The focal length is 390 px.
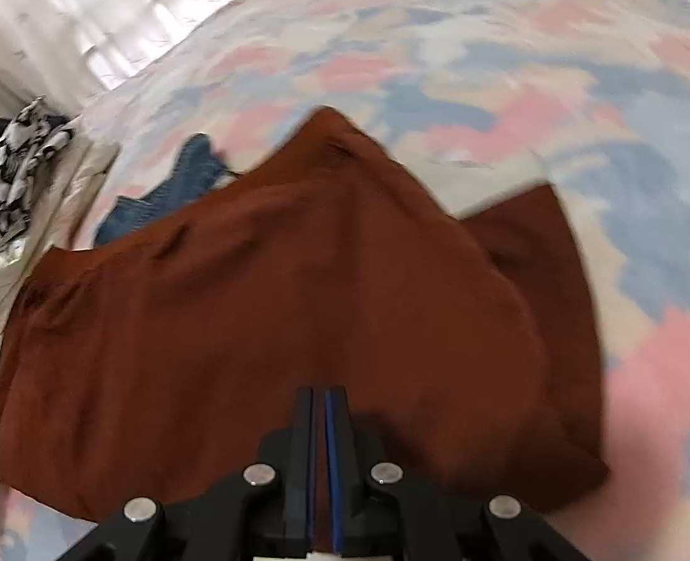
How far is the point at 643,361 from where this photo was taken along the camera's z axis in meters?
0.122

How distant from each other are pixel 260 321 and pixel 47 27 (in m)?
1.530

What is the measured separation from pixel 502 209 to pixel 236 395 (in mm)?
154

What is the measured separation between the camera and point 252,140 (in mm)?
351

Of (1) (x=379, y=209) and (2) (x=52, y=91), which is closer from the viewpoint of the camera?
(1) (x=379, y=209)

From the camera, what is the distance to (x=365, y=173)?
0.215m

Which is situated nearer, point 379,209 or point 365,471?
point 365,471

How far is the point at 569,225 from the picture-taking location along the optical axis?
161mm

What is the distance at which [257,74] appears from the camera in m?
0.448

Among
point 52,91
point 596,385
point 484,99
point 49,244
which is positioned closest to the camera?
point 596,385

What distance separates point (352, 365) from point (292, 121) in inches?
10.41

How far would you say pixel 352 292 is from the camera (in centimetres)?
17.8

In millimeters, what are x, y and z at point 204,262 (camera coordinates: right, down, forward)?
(-80, -10, 209)

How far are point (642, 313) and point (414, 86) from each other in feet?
0.818

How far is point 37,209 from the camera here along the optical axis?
0.388 metres

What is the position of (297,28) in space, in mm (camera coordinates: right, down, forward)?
(-65, -390, 496)

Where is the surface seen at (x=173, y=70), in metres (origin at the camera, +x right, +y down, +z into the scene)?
(-0.365, -0.466, 0.688)

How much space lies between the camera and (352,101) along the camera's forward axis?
31.6 centimetres

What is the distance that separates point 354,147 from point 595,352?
17.0 cm

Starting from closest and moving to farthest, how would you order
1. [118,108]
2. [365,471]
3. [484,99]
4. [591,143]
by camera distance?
[365,471] < [591,143] < [484,99] < [118,108]

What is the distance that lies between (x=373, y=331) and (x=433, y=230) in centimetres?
5.4

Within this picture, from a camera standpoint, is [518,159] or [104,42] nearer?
[518,159]

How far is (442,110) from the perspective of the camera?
26.3cm
